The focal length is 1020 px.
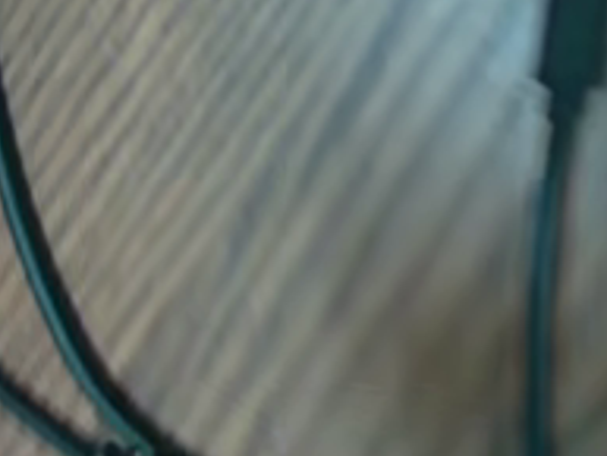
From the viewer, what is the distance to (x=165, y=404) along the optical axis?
206 millimetres

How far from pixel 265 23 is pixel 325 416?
73 millimetres

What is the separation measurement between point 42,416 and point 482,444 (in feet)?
0.285

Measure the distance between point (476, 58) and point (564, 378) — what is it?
59mm

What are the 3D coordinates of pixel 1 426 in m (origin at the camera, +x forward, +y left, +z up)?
(0.218, 0.058, -0.038)

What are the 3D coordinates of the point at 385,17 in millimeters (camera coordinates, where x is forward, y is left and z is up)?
(181, -15, 38)

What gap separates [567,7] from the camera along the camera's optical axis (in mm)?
169

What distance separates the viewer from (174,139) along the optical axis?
197 mm

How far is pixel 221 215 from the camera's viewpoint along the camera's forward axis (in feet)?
0.645

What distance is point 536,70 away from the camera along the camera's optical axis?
0.173 m

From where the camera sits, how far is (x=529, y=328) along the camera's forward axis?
180 millimetres

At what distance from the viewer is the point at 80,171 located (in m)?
0.205

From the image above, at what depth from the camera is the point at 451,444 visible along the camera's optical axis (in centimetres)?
18.8

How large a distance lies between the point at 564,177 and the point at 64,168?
9.6 centimetres

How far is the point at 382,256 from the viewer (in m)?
0.187

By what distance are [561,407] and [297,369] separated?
4.9cm

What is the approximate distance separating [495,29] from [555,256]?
4.1 centimetres

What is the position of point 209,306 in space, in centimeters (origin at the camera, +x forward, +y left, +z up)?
(20.0, 1.7, -1.4)
